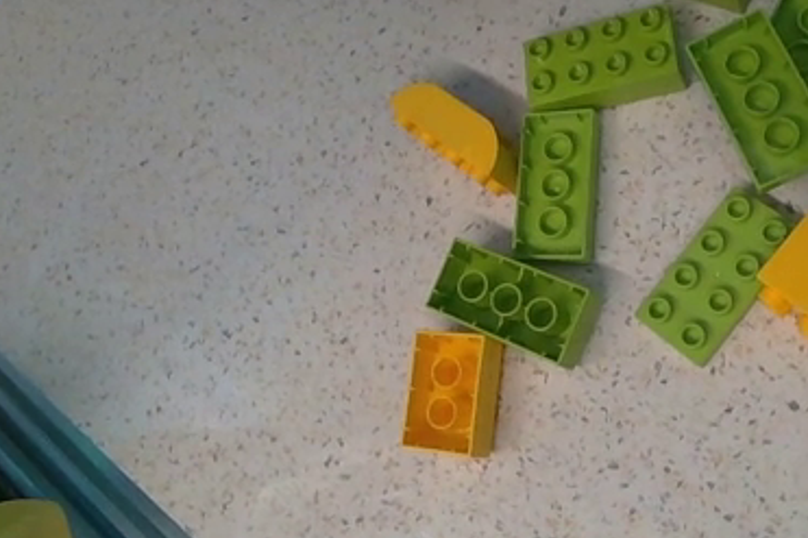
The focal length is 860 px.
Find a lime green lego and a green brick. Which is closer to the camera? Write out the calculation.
Lime green lego: at (556, 190), depth: about 35.8 cm
Green brick: at (785, 136), depth: about 31.2 cm
Depths: 31.2 < 35.8
Closer to the camera: green brick
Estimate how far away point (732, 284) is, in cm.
31.6
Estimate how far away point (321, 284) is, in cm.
40.3
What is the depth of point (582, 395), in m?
0.339
